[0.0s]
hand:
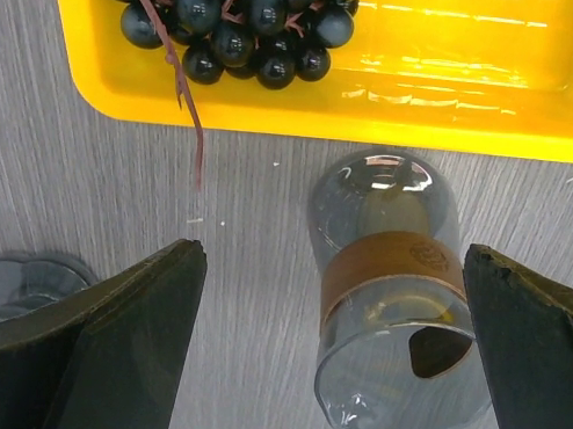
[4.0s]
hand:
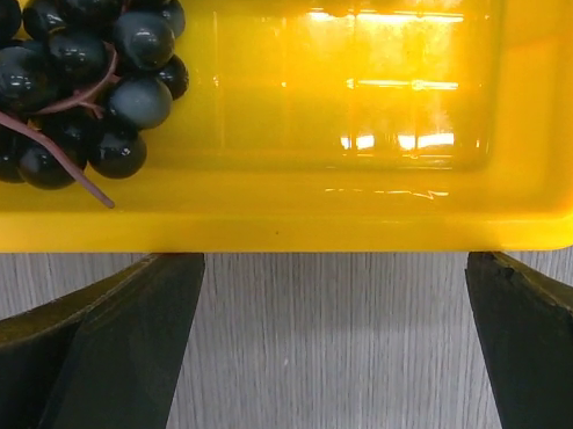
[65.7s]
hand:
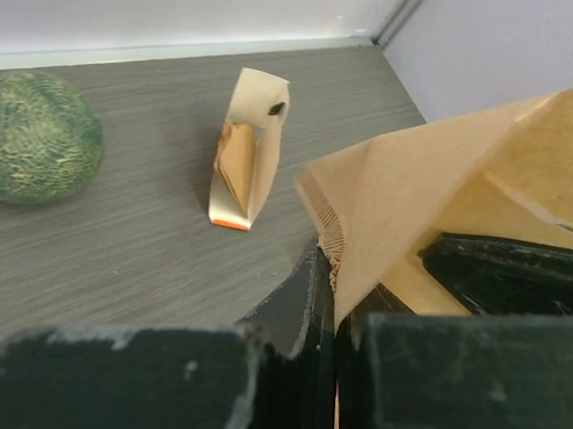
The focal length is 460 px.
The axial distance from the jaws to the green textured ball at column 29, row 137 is 19.6 cm.
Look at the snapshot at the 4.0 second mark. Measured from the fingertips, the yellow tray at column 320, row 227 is 2.6 cm away.
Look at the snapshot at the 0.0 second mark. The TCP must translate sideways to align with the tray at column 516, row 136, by 7.9 cm right.
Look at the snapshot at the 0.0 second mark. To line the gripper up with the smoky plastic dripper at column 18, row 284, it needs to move 21.4 cm left.
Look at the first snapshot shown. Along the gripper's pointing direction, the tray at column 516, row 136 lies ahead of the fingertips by 6.3 cm.
